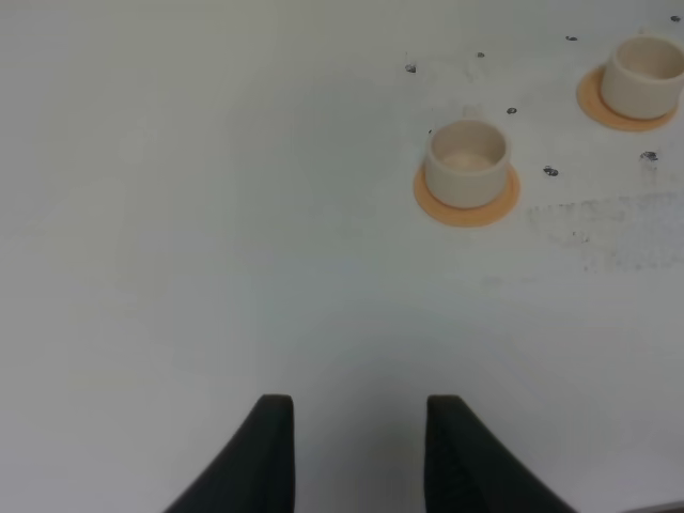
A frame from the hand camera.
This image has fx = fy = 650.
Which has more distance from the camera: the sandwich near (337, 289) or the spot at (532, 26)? not visible
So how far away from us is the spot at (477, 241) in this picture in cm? 42.6 cm
